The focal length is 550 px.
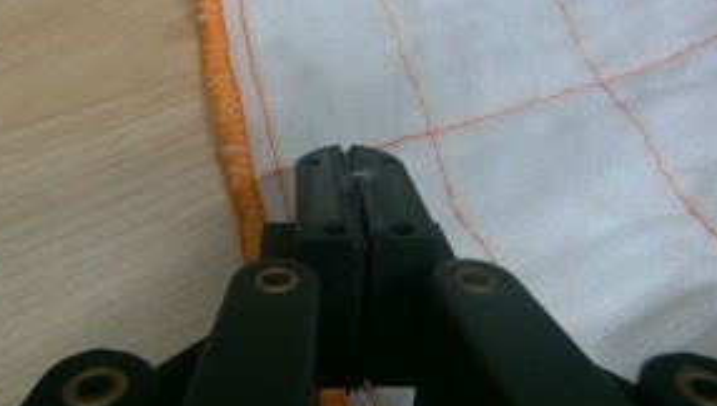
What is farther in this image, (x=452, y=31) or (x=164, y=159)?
(x=452, y=31)

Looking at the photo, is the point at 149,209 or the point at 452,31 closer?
the point at 149,209

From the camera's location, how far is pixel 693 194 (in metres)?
0.13

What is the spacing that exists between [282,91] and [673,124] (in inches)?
3.70

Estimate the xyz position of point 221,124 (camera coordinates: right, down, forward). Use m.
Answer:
(-0.031, -0.018, 0.119)

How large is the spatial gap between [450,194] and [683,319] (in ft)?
0.17

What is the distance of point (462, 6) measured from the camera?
14.4cm

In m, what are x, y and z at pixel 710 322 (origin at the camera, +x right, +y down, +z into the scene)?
(0.070, 0.024, 0.120)

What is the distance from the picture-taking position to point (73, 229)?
0.10 metres

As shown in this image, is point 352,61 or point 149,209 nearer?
point 149,209

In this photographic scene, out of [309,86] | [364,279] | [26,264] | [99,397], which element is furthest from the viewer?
[309,86]

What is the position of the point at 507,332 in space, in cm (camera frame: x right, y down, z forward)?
(1.7, 1.4, 6.4)

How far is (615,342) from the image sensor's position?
11.5 cm

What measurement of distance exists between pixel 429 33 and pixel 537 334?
94 mm

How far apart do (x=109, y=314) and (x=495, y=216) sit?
0.268ft

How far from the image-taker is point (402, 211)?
0.08 meters

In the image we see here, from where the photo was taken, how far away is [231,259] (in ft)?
0.36

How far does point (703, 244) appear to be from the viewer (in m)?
0.13

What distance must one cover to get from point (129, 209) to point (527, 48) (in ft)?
0.34

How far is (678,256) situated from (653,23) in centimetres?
6.5

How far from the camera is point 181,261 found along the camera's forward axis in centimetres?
10.7

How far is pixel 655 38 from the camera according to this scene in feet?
0.49

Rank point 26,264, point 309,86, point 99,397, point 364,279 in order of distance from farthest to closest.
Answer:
point 309,86 → point 26,264 → point 364,279 → point 99,397
